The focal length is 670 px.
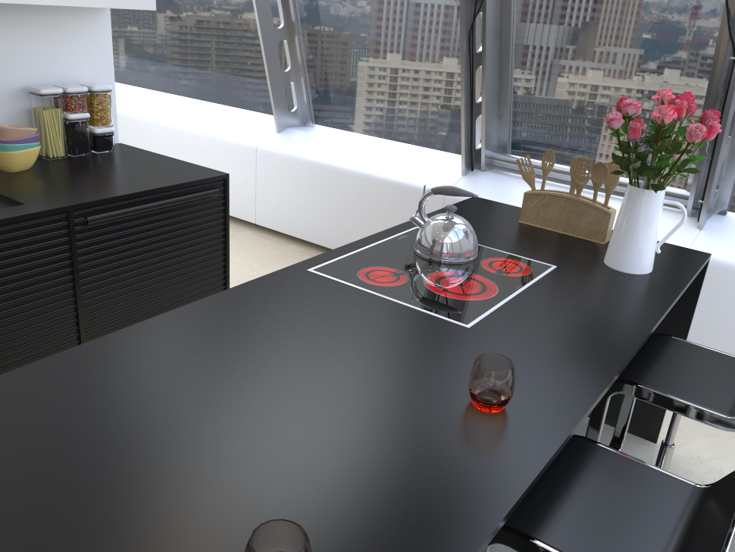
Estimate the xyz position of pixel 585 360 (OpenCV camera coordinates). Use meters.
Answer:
(0.54, 0.21, 1.66)

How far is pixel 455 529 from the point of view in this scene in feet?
3.56

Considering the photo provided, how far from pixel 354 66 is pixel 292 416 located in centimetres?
362

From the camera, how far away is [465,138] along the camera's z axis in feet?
13.0

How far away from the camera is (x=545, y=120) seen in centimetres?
392

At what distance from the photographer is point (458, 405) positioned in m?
1.43

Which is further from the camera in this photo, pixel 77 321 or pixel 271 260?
pixel 271 260

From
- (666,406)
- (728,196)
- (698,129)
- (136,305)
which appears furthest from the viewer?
(728,196)

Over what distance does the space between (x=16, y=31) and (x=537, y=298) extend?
2.51 metres

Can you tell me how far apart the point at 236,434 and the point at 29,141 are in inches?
83.3

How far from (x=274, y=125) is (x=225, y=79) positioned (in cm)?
74

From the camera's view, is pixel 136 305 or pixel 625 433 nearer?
pixel 625 433

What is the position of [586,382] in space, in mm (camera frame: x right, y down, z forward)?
(510, 247, 1558)

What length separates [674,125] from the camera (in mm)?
2220

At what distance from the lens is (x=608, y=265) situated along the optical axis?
2303 millimetres

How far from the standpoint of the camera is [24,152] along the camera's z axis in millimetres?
2801

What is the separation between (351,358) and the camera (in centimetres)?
158

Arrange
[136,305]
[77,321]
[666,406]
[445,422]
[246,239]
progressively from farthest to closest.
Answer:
1. [246,239]
2. [136,305]
3. [77,321]
4. [666,406]
5. [445,422]

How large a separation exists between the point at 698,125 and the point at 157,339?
5.29ft

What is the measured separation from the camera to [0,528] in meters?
1.02

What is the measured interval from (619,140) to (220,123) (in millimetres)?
3647

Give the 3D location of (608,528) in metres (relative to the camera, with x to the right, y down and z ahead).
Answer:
(0.46, 0.48, 1.28)
